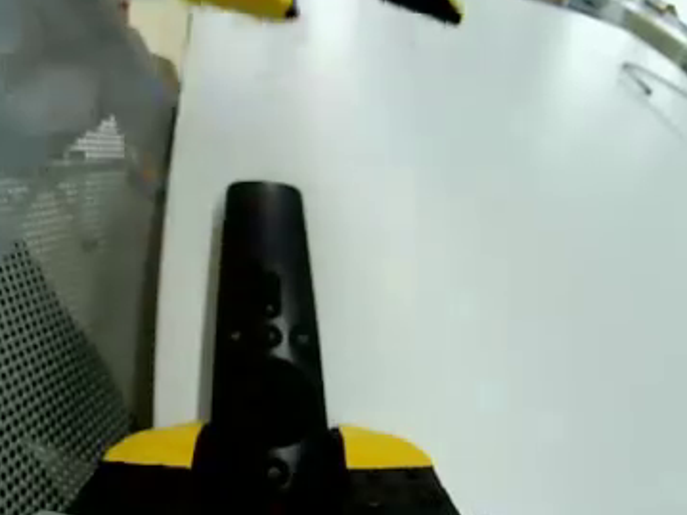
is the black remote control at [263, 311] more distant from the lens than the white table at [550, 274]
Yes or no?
No
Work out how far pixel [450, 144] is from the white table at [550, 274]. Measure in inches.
~4.3in
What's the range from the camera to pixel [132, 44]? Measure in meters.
It's about 0.220m away.
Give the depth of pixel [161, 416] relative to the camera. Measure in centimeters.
12.3cm from the camera.
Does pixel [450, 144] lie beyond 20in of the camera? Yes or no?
No
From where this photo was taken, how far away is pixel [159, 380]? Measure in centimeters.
Approximately 13.2cm.
